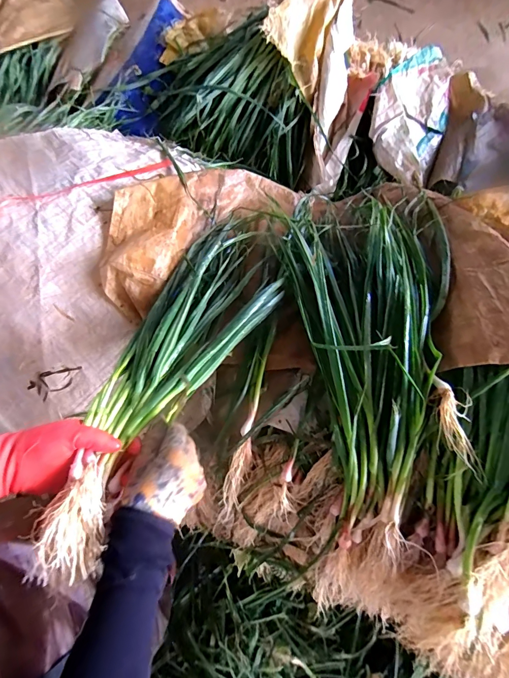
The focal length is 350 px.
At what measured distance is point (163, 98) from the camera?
0.914m

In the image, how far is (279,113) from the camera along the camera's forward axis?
88.9 centimetres

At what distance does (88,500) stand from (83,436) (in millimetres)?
63

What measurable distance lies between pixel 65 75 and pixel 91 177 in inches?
19.57

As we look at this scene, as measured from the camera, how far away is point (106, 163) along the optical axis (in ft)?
2.283

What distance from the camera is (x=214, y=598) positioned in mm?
903

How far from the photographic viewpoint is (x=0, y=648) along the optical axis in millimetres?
330

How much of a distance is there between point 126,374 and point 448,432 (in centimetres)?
42.2

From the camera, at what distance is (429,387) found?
0.459 meters

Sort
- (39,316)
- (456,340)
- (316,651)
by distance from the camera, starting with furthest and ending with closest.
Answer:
(316,651)
(39,316)
(456,340)

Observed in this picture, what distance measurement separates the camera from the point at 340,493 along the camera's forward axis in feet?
1.553

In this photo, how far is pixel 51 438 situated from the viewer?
0.359m

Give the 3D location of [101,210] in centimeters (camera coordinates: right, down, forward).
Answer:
(-28.7, -24.0, 64.9)

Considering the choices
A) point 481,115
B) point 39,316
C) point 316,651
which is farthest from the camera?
point 481,115

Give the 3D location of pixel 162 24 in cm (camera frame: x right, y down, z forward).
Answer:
(-27.1, -92.9, 102.2)

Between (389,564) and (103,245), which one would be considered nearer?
(389,564)

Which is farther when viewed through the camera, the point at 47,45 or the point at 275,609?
the point at 47,45

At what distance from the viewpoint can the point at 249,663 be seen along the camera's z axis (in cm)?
82.9

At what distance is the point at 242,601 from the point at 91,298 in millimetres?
815

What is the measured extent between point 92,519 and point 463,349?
49.4 cm

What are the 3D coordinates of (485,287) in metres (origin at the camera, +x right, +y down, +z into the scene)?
(0.343, -0.077, 0.514)

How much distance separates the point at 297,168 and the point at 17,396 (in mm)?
817

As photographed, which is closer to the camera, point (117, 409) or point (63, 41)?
point (117, 409)
